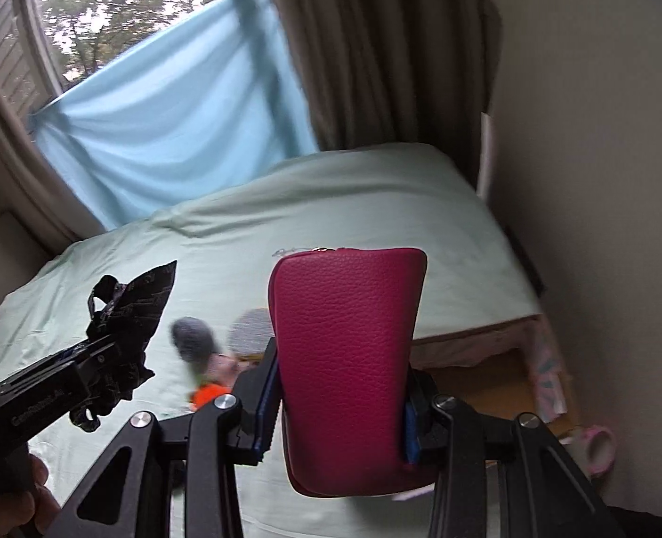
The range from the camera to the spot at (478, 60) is 49.8 cm.
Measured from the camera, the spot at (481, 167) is 74.9 cm away.
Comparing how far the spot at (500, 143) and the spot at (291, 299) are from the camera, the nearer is the spot at (291, 299).
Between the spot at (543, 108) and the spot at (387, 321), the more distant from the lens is the spot at (543, 108).
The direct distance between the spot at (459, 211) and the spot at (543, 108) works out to 30.2 cm.
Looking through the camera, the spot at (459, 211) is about 53.3 cm away.
